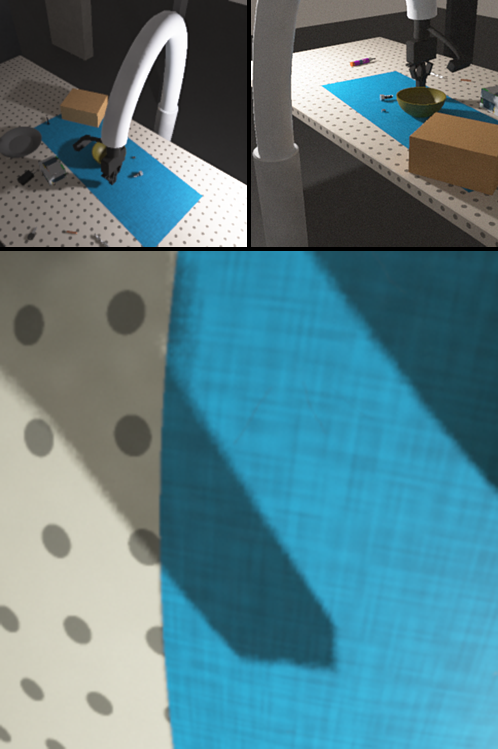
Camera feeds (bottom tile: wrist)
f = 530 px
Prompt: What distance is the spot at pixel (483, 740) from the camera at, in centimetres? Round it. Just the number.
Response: 13

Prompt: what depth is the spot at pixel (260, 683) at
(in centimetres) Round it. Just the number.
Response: 14

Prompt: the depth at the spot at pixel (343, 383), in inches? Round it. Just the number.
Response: 4

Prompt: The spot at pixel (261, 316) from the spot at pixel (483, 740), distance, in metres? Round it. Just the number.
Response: 0.13

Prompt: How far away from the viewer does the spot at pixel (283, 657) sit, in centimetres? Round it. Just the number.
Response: 14

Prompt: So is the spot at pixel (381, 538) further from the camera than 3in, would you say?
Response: Yes.

